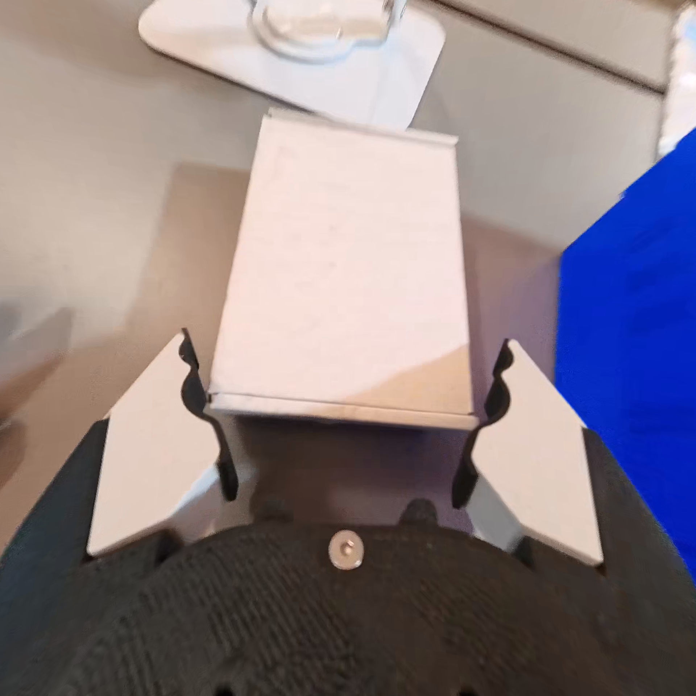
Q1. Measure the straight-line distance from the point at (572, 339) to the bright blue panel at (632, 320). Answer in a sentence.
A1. The estimated distance from the bright blue panel at (632, 320) to the point at (572, 339) is 3.9 centimetres.

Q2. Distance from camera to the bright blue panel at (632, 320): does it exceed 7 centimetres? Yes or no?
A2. yes

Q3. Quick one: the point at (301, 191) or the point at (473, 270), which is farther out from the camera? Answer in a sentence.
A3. Between the point at (473, 270) and the point at (301, 191), the one lying at greater depth is the point at (473, 270).

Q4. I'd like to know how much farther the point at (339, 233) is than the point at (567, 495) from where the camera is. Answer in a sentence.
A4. The point at (339, 233) sits deeper in the scene than the point at (567, 495), by 7.7 centimetres.

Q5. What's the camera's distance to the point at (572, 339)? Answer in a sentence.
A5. The range from the camera to the point at (572, 339) is 17.3 centimetres.

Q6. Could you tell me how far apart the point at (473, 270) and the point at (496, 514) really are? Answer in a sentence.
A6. Between the point at (473, 270) and the point at (496, 514), the distance is 17.8 centimetres.

